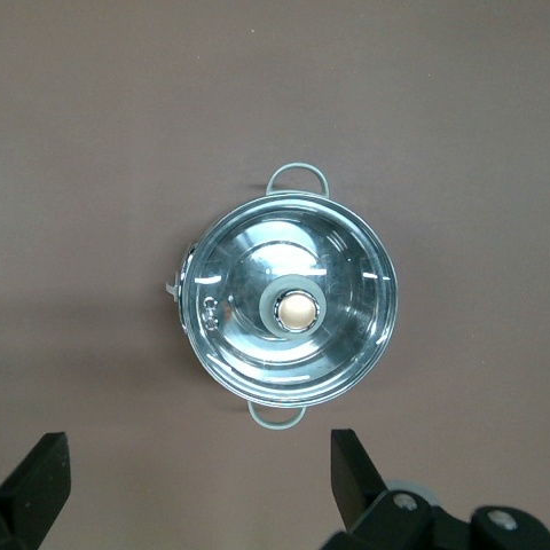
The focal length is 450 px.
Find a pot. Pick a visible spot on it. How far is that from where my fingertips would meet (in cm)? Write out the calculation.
Where the fingertips would meet: at (200, 438), depth ≈ 16.4 cm
Pot: at (284, 292), depth ≈ 48.9 cm
Ahead = object depth - fingertip depth = 48.9 - 16.4 = 32.5 cm
Right of the fingertips ≈ 7.1 cm
Down from the fingertips ≈ -4.2 cm
Distance = √(ahead² + right² + down²) = √(32.5² + 7.1² + (-4.2)²) = 33.5 cm
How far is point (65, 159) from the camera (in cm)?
60.4
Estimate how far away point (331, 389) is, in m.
0.557
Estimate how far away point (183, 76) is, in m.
0.596
